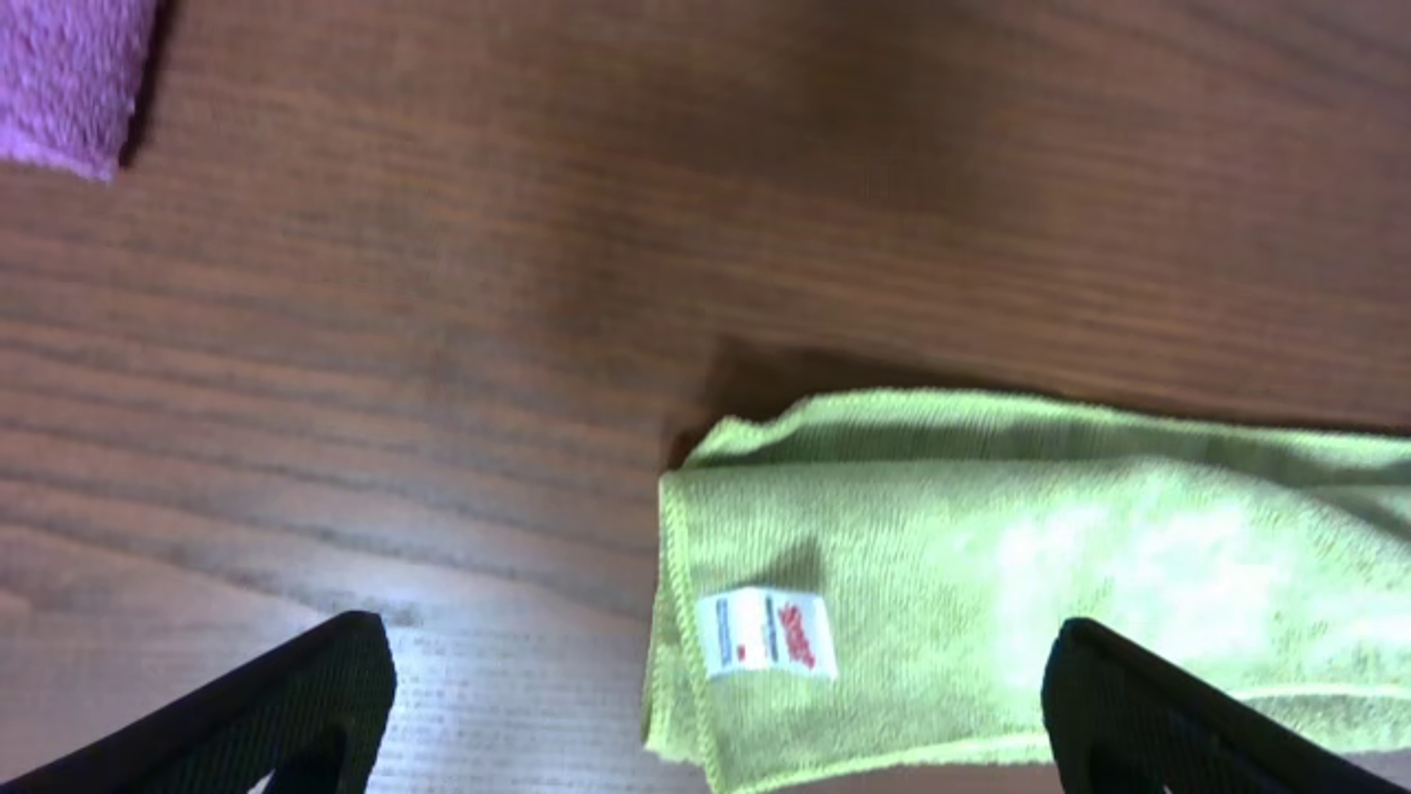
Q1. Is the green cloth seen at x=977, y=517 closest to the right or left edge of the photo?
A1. right

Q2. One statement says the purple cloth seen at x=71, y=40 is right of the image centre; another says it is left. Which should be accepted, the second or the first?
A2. the second

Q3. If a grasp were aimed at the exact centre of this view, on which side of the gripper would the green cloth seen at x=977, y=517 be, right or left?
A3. right

